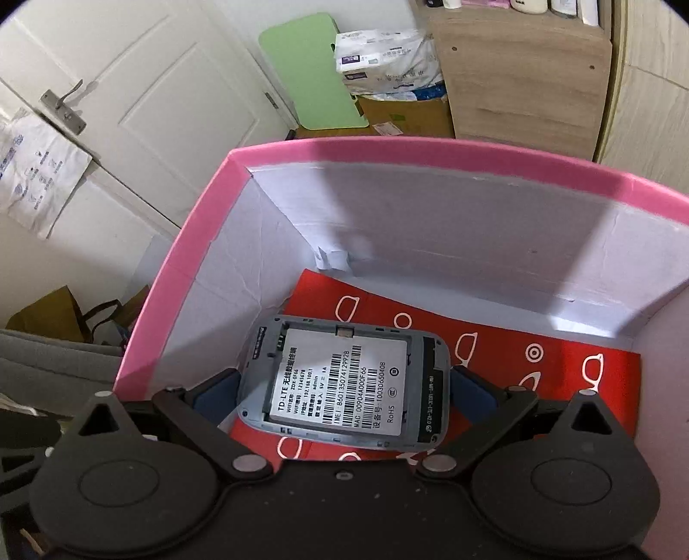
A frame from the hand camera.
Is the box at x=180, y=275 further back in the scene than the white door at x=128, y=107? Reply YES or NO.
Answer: NO
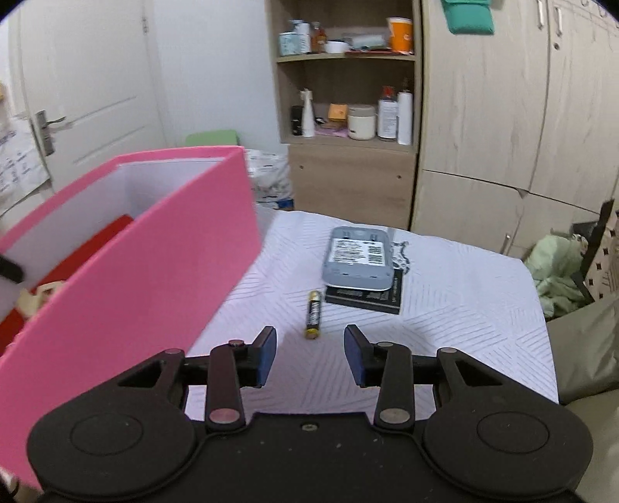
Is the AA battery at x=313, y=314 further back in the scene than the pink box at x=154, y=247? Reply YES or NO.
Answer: YES
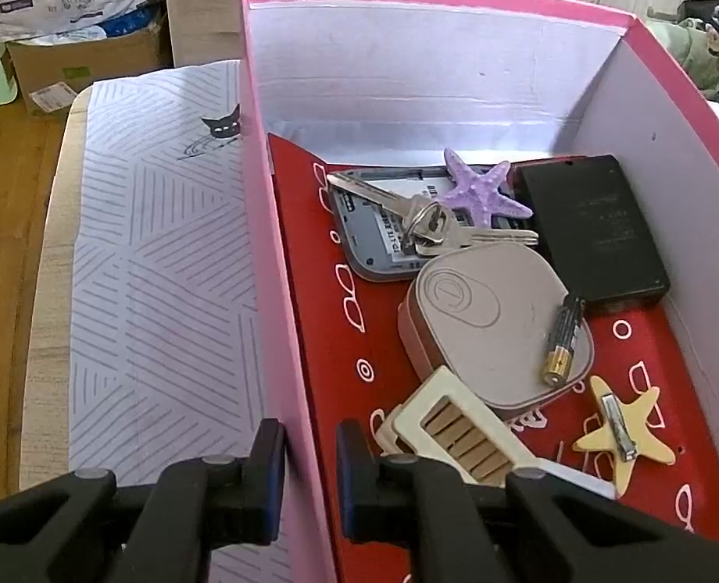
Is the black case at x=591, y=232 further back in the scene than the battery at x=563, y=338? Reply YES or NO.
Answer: YES
